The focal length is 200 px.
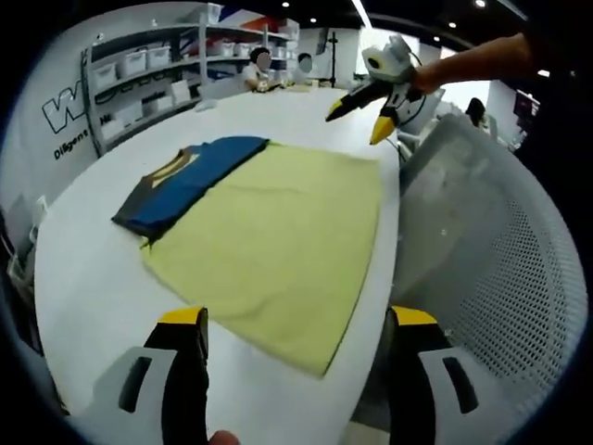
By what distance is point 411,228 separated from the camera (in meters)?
0.238

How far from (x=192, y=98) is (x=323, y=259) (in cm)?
273.3

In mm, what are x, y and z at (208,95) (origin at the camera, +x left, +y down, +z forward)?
(675, -939, 1117)

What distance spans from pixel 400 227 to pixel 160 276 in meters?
0.315

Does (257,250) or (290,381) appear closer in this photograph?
(290,381)

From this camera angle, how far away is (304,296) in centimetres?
17.1

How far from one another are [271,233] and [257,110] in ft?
2.293

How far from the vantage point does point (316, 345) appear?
13.8 centimetres

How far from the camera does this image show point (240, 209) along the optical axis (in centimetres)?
25.4

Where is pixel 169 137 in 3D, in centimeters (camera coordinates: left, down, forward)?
(46.4, -29.9, 53.6)

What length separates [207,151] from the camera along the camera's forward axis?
0.389 meters

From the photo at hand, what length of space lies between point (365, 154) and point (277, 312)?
0.369 m

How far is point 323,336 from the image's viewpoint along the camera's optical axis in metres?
0.144

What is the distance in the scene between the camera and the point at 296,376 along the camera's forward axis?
0.118 metres

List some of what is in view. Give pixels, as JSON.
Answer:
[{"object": "grey mesh office chair", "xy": [482, 250]}, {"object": "large round white table", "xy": [83, 278]}]

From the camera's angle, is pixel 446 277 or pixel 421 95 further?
pixel 421 95

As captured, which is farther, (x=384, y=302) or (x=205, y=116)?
(x=205, y=116)

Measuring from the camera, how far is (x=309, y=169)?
336mm
